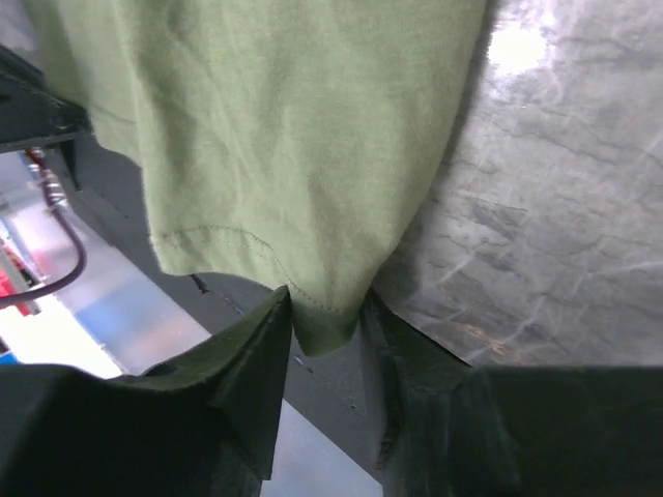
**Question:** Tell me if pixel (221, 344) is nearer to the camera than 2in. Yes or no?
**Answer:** no

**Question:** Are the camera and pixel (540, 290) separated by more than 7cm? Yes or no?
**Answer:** yes

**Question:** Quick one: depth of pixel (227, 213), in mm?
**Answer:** Maybe 159mm.

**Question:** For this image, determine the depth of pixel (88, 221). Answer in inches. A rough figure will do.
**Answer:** I'd estimate 13in.

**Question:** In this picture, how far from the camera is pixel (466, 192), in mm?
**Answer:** That's 104mm.

